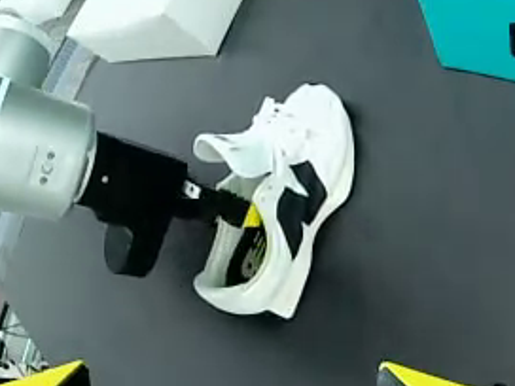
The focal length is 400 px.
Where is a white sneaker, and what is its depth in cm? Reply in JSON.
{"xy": [292, 157], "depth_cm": 42.3}
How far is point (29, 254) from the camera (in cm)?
89.0
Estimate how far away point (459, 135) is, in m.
0.39
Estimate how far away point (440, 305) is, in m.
0.36
